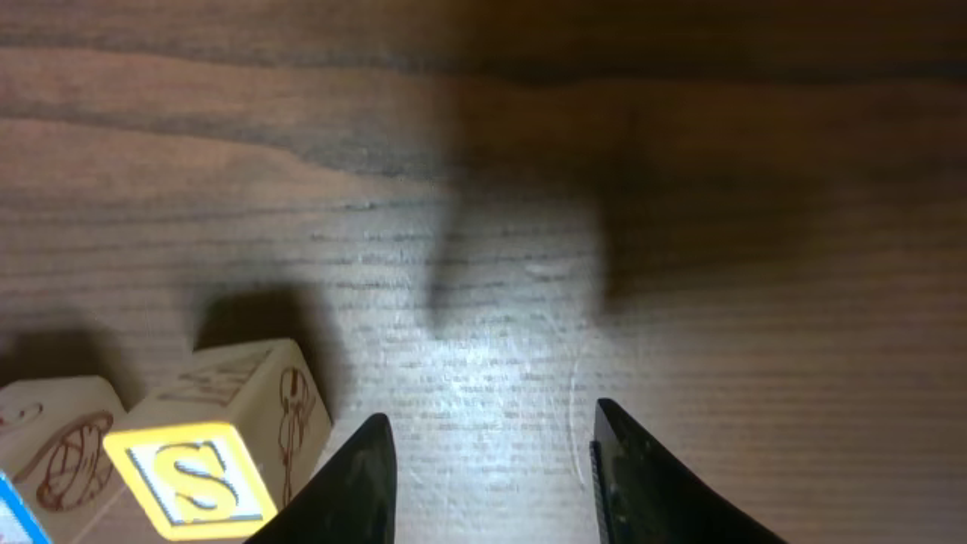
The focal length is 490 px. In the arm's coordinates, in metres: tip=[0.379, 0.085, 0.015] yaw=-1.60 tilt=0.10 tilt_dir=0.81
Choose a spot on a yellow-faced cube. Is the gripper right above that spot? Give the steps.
Yellow-faced cube: at (213, 448)
Going straight down, the gripper lands at: (486, 376)
Offset right in the picture: about -0.051 m
Offset up in the picture: about 0.001 m
Picture right, in the arm's axes = (cos(yaw), sin(yaw)) = (cos(-1.60), sin(-1.60)) = (-0.029, -1.000)
Picture up, in the arm's axes = (-sin(yaw), cos(yaw)) = (1.000, -0.029)
Move = offset right * picture right + offset up * picture up = -0.051 * (-0.029, -1.000) + 0.001 * (1.000, -0.029) = (0.002, 0.051) m
Goal = tip + move = (0.379, 0.085) + (0.002, 0.051) = (0.381, 0.136) m
Length of the move = sqrt(0.002^2 + 0.051^2) = 0.051 m
Lined up (within 0.02 m)? 0.051 >= 0.02, so no
